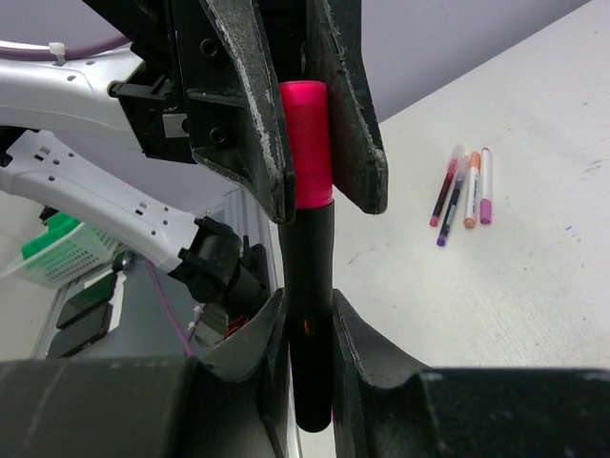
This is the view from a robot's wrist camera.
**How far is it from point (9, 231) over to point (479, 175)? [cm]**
144.9

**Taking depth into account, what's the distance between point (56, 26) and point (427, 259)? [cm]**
61.1

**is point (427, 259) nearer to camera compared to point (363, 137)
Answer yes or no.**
no

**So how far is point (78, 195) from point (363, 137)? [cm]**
37.6

